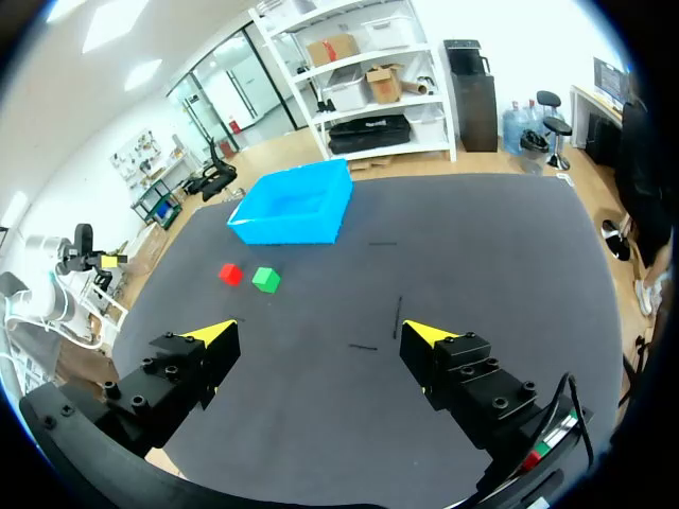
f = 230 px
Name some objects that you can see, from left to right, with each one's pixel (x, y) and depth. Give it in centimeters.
1. cardboard box: [144, 250], 232.1 cm
2. red cube: [229, 274], 40.0 cm
3. green cube: [267, 280], 35.3 cm
4. blue plastic bin: [307, 204], 49.6 cm
5. clear plastic storage box: [347, 87], 127.6 cm
6. black fabric bag: [357, 135], 172.4 cm
7. cardboard box: [384, 83], 118.8 cm
8. white metal shelf: [407, 99], 126.1 cm
9. white metal shelf: [412, 146], 157.8 cm
10. clear plastic storage box: [427, 122], 137.3 cm

